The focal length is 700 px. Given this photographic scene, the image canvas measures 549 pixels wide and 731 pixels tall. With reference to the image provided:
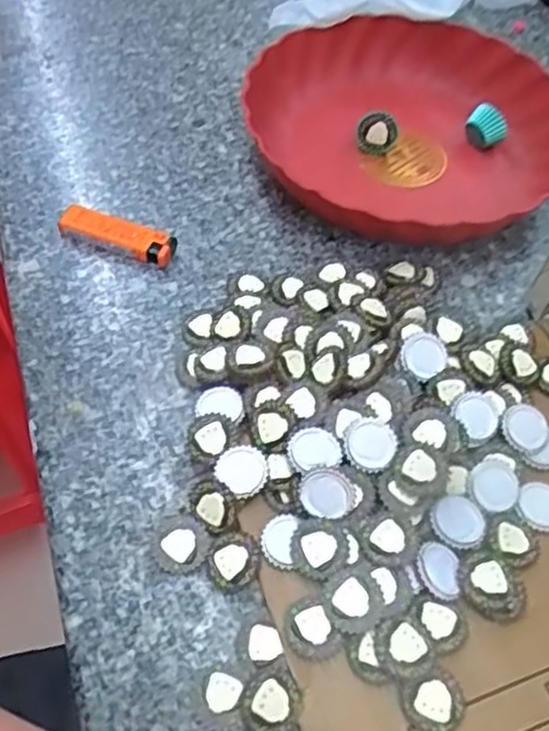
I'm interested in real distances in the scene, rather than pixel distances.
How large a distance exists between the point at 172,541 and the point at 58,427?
98 millimetres

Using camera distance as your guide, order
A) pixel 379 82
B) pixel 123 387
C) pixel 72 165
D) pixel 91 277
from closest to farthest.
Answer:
pixel 123 387 → pixel 91 277 → pixel 72 165 → pixel 379 82

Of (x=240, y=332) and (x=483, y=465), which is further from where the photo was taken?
(x=240, y=332)

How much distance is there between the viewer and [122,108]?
22.13 inches

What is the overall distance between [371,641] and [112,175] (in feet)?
1.212

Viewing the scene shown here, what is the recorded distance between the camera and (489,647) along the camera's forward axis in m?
0.338

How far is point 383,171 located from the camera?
0.539 m

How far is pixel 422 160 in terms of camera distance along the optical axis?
53.9cm

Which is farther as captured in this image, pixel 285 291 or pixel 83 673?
pixel 285 291

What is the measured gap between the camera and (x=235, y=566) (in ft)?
1.159

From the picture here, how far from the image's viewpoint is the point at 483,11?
2.200ft

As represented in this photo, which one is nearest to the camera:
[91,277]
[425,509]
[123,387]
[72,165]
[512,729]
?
[512,729]

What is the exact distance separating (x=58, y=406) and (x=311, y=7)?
37.7cm

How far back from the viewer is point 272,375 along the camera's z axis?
39.6 cm

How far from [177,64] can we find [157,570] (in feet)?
1.426

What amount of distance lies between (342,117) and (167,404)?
295 mm

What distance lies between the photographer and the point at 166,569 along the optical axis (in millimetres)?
359

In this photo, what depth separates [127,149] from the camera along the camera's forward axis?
536 mm

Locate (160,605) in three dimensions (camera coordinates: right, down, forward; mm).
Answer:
(-56, 118, 350)

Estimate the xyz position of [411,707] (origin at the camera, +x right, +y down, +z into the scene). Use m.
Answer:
(0.061, 0.151, 0.318)

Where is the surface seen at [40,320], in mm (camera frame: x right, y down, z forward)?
(-147, -29, 443)

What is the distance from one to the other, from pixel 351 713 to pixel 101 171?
1.302 feet

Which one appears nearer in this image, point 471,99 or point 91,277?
point 91,277
